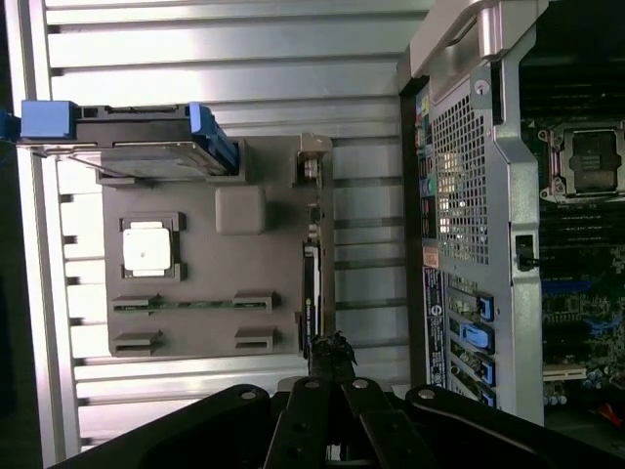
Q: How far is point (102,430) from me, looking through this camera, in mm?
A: 379 mm
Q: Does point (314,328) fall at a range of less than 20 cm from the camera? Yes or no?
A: no
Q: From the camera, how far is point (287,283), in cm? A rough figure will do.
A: 37 cm
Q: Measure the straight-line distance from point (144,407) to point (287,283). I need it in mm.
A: 190 mm
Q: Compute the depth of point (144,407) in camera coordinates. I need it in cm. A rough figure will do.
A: 38 cm
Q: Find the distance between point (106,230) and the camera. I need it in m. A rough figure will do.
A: 0.36 m
